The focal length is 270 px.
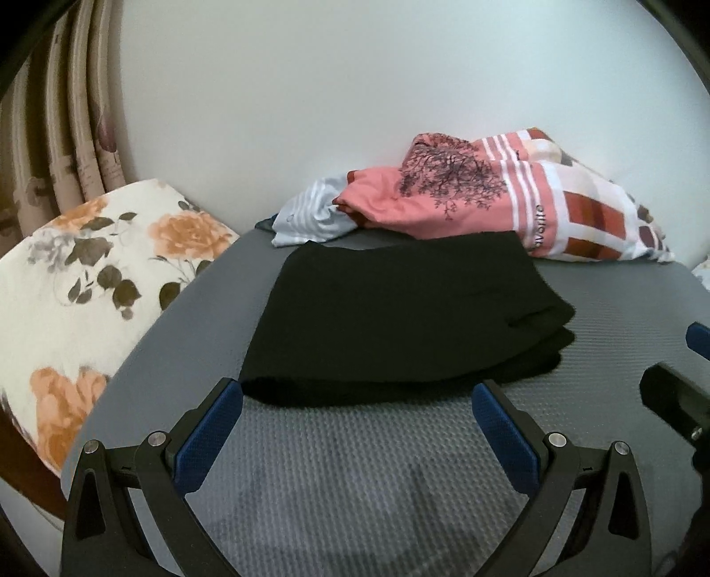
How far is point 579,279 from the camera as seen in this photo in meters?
0.307

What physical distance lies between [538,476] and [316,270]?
0.291 metres

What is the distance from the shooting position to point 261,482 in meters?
0.158

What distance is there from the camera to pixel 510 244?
27.7 centimetres

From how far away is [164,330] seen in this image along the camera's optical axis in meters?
0.298

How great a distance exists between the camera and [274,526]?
0.428 feet

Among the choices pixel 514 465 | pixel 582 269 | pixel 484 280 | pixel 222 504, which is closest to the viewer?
pixel 514 465

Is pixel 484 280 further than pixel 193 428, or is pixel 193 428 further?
pixel 484 280

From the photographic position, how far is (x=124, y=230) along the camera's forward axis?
14.04 inches

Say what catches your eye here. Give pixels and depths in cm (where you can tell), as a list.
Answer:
- folded black pants (399, 315): 25.6 cm
- white wall (355, 88): 41.2 cm
- pale striped garment (310, 217): 43.3 cm
- floral cushion (88, 275)
- pink pillow (523, 204): 32.4 cm

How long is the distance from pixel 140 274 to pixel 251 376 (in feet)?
1.047

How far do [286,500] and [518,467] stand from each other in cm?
15.3

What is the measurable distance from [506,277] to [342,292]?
174 mm

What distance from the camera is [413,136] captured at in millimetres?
455

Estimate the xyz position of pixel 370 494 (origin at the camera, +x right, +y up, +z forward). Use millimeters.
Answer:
(9, -129, 149)

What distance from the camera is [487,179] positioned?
0.352m

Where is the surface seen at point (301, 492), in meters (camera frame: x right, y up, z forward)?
(-0.038, -0.131, 0.152)

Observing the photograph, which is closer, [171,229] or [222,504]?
[222,504]
